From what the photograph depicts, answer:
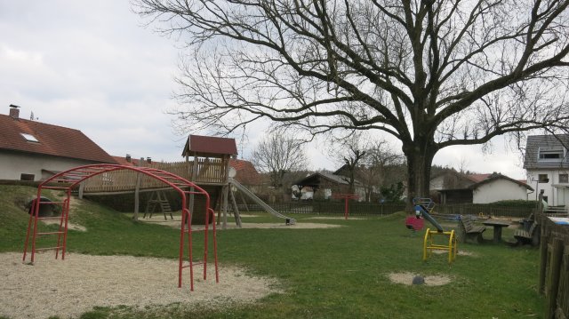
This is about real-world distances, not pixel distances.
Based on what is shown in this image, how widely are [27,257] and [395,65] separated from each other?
17.9m

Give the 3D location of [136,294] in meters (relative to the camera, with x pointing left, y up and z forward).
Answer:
(2.26, -2.06, 6.91)

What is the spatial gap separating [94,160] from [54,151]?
3.23m

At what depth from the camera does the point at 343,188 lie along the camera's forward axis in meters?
50.8

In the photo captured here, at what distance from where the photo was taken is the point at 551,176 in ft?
160

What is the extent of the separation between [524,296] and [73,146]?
32419 millimetres

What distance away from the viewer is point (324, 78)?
20047 millimetres

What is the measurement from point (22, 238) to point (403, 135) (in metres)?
18.8

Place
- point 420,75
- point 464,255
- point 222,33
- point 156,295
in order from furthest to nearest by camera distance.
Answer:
1. point 420,75
2. point 222,33
3. point 464,255
4. point 156,295

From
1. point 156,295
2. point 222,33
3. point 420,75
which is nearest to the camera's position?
point 156,295

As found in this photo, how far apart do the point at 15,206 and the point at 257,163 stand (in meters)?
46.6

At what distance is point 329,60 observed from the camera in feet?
57.1

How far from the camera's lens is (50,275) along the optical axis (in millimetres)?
8141

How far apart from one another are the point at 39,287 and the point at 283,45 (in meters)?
16.1

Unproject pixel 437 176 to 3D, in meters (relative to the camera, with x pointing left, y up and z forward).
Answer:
(-22.59, -2.49, 66.75)

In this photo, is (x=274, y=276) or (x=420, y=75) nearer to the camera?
(x=274, y=276)

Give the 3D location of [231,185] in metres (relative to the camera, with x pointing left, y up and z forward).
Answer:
(2.63, -1.28, 22.56)

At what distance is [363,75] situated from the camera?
2047 cm

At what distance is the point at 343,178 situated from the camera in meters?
55.2

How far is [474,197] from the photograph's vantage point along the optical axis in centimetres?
5459

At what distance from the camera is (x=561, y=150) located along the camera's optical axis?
48.0 m

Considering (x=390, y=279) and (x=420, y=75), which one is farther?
(x=420, y=75)
